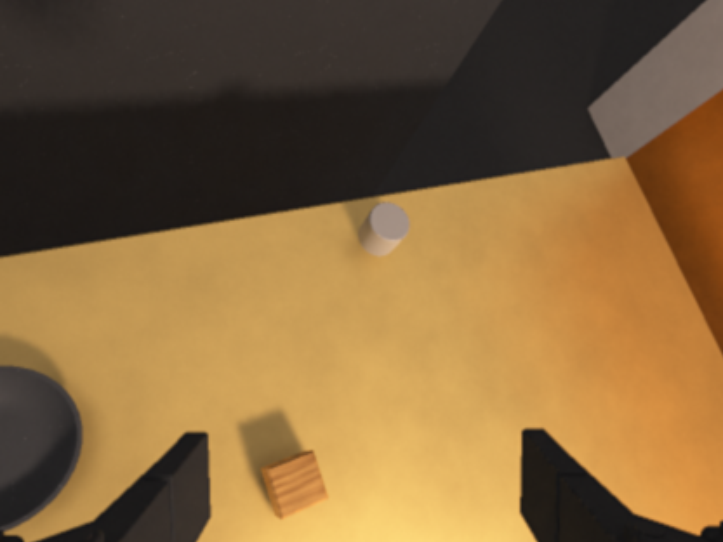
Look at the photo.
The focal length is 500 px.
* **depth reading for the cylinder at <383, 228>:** 404 millimeters.
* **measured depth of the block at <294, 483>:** 318 millimeters.
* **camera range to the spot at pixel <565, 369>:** 450 millimeters.
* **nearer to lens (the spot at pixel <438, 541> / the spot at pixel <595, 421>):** The spot at pixel <438, 541>.
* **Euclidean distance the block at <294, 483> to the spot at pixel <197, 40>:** 540 millimeters.
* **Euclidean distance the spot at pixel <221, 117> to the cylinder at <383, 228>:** 478 millimeters.
